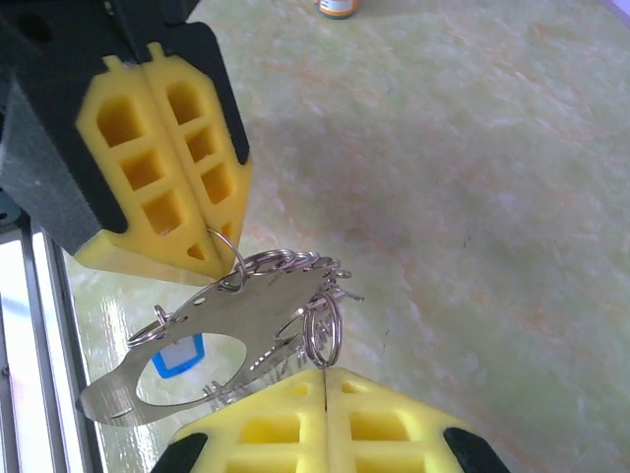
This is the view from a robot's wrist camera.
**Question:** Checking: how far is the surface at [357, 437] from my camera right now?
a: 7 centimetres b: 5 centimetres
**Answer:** a: 7 centimetres

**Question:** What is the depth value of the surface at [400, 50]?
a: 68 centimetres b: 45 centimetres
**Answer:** b: 45 centimetres

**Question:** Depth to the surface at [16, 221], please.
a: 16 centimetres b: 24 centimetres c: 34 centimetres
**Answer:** c: 34 centimetres

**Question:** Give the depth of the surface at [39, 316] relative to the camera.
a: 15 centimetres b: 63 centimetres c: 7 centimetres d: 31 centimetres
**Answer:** d: 31 centimetres

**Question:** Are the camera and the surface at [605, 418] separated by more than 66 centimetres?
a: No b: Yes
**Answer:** a: No

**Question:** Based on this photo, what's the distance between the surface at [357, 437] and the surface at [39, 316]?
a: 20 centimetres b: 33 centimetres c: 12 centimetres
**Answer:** b: 33 centimetres

